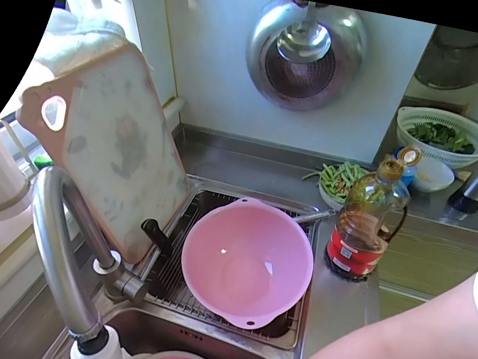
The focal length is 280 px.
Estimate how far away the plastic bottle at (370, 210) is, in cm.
50.5
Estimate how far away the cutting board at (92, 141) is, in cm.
54.0
